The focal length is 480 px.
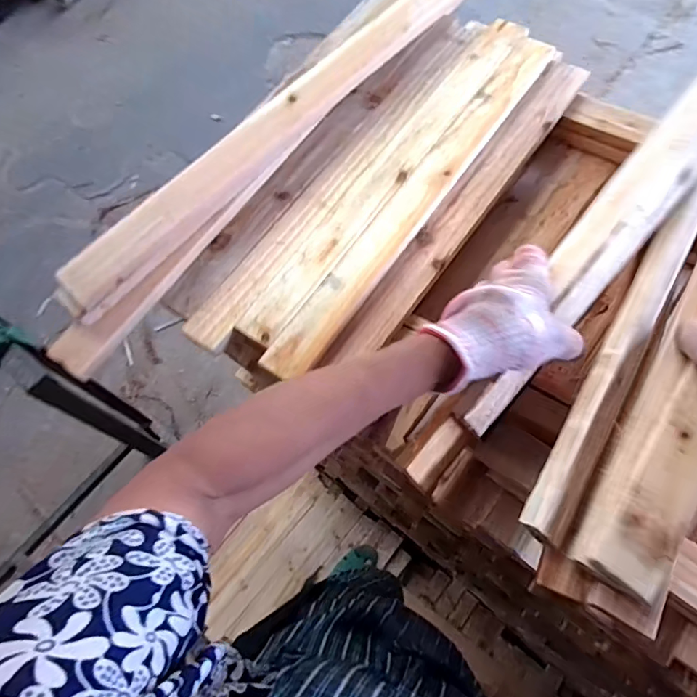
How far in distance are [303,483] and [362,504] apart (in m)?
0.168

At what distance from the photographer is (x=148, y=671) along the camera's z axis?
0.679 ft

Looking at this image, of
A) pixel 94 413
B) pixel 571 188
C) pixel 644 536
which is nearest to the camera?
pixel 644 536

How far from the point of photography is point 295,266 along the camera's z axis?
460 millimetres

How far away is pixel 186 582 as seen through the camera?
247 mm

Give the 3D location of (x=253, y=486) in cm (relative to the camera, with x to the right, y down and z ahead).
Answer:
(-6.2, 9.1, 31.2)

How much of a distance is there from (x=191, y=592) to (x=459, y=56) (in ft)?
1.959

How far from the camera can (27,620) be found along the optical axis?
0.198 meters

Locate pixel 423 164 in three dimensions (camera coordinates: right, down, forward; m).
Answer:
(0.078, -0.192, 0.496)

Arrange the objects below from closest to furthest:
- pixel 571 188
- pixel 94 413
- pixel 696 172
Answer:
1. pixel 696 172
2. pixel 571 188
3. pixel 94 413

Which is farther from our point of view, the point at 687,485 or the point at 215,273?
the point at 215,273

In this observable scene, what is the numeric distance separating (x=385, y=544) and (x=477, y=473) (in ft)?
2.932

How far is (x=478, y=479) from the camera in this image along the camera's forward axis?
422mm

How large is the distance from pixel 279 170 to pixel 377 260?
0.149m

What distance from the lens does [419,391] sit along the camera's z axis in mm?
339

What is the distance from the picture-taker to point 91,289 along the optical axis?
1.378 feet

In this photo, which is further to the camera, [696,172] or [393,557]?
[393,557]

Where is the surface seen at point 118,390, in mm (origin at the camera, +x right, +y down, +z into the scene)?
(-983, 179, 2040)

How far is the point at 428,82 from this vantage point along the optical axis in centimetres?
54.4

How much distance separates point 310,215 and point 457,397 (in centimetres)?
23.8

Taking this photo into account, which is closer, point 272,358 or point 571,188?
point 272,358

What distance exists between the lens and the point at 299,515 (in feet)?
4.142

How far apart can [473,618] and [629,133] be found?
44.18 inches
